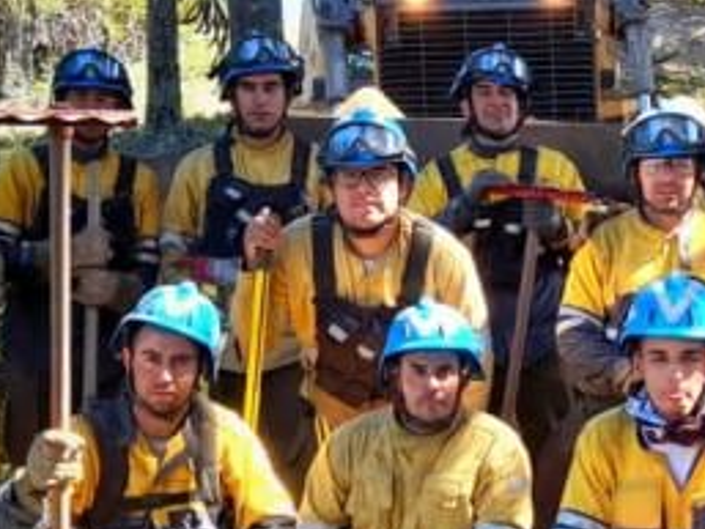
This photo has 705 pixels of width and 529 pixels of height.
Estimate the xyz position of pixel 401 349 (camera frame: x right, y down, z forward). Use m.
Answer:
(0.16, 0.27, 5.06)

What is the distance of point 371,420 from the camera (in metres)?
5.30

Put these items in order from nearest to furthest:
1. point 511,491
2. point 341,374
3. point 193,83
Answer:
point 511,491 → point 341,374 → point 193,83

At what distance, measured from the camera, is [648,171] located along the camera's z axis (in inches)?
227

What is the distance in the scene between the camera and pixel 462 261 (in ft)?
19.6

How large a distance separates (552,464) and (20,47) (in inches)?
1117

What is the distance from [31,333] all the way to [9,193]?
678 millimetres

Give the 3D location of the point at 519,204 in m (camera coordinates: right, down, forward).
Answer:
(0.72, -0.26, 6.77)

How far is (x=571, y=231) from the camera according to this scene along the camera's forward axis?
6.75 m

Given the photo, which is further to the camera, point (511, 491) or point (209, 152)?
point (209, 152)

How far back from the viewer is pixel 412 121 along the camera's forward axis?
8.57 meters

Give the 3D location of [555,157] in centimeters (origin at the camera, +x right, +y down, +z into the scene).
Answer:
(87, -46, 678)

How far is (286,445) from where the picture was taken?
274 inches

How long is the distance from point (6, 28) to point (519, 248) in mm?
24028

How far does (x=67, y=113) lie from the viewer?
16.6 feet

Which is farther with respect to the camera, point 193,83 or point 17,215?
point 193,83

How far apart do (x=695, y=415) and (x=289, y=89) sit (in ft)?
9.98

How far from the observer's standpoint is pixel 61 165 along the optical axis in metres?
5.02

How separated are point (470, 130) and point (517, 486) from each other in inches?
84.6

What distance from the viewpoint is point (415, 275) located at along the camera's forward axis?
595 centimetres

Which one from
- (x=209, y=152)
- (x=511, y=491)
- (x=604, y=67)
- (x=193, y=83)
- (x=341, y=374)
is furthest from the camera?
(x=193, y=83)

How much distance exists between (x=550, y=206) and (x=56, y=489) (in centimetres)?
254
